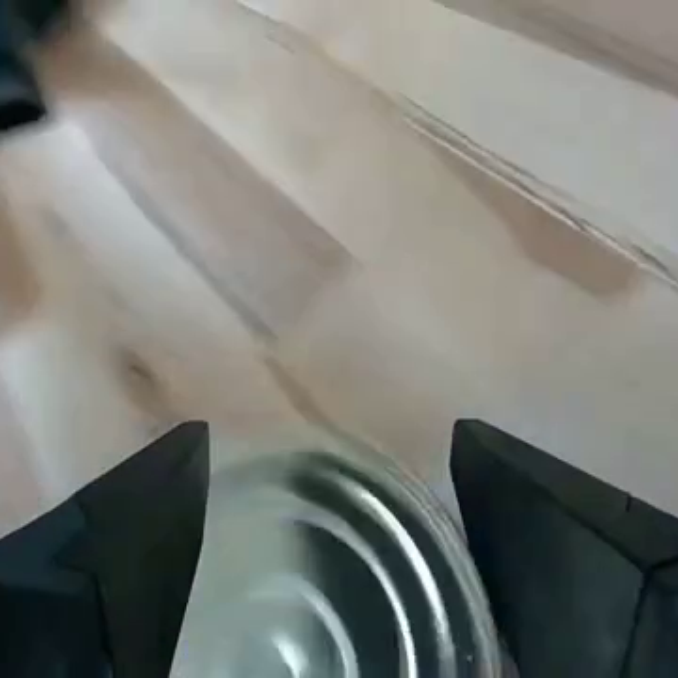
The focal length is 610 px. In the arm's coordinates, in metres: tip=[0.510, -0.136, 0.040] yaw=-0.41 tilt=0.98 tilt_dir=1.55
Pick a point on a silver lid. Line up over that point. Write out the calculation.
Silver lid: at (326, 567)
Spot straight below the gripper: (427, 513)
Gap right in the image ≈ -0.027 m
Gap up in the image ≈ -0.010 m
Image right, in the arm's axes = (cos(yaw), sin(yaw)) = (cos(-0.41), sin(-0.41)) = (0.917, -0.399)
Image up, in the arm's axes = (-sin(yaw), cos(yaw)) = (0.399, 0.917)
Move = gap right × image right + gap up × image up = -0.027 × (0.917, -0.399) + (-0.010) × (0.399, 0.917) = (-0.029, 0.002) m
Goal = tip + move = (0.510, -0.136) + (-0.029, 0.002) = (0.481, -0.134) m
Distance to move = √((-0.029)² + 0.002²) = 0.029 m
Already lined up (within 0.02 m)? 0.029 ≥ 0.02, so no
